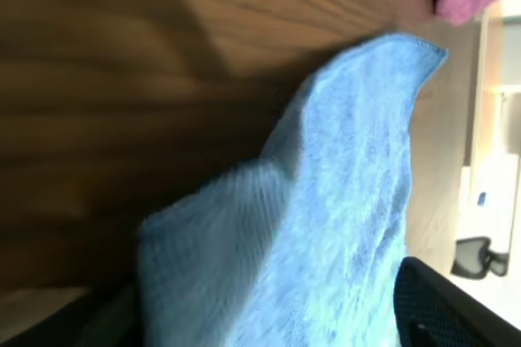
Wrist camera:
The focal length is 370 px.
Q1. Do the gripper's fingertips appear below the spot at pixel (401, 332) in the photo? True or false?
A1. False.

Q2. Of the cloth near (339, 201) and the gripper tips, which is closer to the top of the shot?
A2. The cloth near (339, 201) is nearer the top of the shot than the gripper tips.

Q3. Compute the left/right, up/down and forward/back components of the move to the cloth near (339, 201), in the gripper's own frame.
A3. The gripper should go 1.4 in right, 1.6 in down and 3.6 in forward.

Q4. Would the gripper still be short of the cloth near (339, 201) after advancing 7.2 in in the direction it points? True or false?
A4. false

